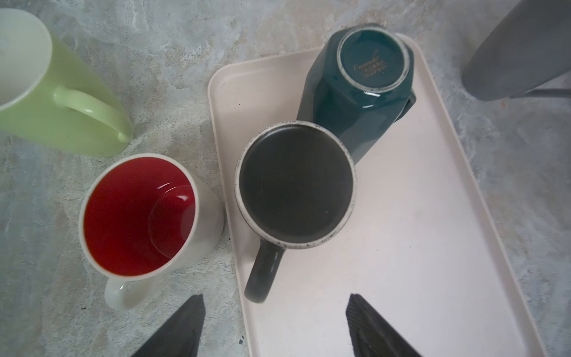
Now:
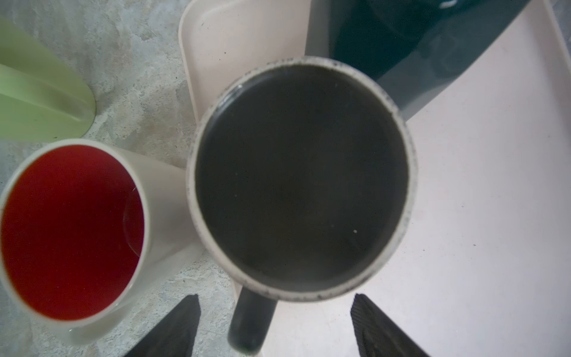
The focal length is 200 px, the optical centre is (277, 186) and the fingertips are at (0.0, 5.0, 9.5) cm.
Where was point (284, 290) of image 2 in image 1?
[288, 242]
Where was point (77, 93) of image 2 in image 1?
[125, 122]
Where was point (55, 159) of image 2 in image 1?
[134, 165]
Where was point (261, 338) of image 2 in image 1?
[267, 289]
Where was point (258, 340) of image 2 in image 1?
[265, 289]
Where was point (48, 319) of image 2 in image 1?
[107, 272]
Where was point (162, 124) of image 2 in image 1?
[186, 150]
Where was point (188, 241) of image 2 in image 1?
[210, 233]
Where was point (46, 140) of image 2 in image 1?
[92, 154]
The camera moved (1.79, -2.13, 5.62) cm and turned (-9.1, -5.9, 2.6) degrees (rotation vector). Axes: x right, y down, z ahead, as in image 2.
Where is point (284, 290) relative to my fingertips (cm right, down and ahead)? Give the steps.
Same point in image 1: (288, 242)
Lens distortion: small
Without the rotation = (288, 242) rotated by (9.1, 5.9, -2.6) degrees = (310, 208)
Parallax in y = 208 - 290 = -82 px
Pixels from centre = 208 - 186 = 22 px
Depth = (focal length * move down - pixels from centre * move ahead) / parallax = (200 * (-2.13) - 22 * 5.62) / (-82) = (-426 - 123.64) / (-82) = -549.64 / (-82) = 6.7 cm
Right of the camera ~ 0.2 cm
Down from the camera ~ 3.2 cm
Offset = (right, down, depth) - fingertips = (0.2, 3.2, 6.7) - (0.0, 5.0, 9.5) = (0.2, -1.8, -2.8) cm
Between the fingers? no
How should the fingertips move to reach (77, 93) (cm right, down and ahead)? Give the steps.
Same point in image 1: (125, 122)
Lens distortion: small
Without the rotation = (125, 122) rotated by (9.1, 5.9, -2.6) degrees = (144, 98)
Parallax in x = 144 - 77 = 67 px
Pixels from centre = 144 - 277 = -133 px
Depth = (focal length * move right - pixels from centre * move ahead) / parallax = (200 * 1.79 - (-133) * 5.62) / 67 = (358 - (-747.46)) / 67 = 1105.46 / 67 = 16.5 cm
Right of the camera ~ -16.6 cm
Down from the camera ~ -7.2 cm
Offset = (right, down, depth) - fingertips = (-16.6, -7.2, 16.5) - (0.0, 5.0, 9.5) = (-16.6, -12.2, 7.0) cm
Between the fingers? no
